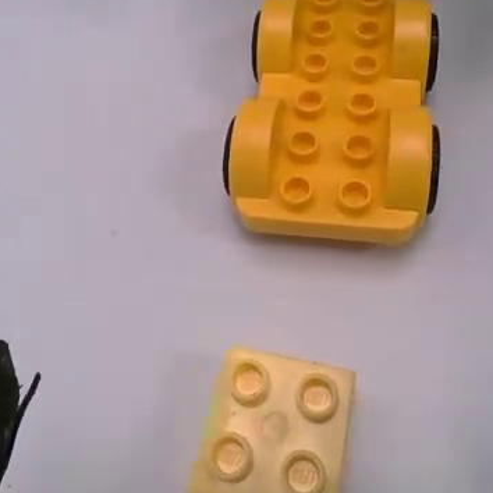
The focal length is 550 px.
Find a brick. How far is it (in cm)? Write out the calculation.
Location: (275, 432)
Edges: (205, 425), (346, 443)
Span in pixels = √((346 - 205)² + (443 - 425)²) = 142 px
Physical span ≈ 3.2 cm
Distance = focal length · physical span / span in pixels = 550 · 3.2 / 142 = 12.4 cm
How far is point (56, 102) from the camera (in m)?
0.21
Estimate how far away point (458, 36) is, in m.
0.21
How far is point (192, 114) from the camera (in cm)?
20.1
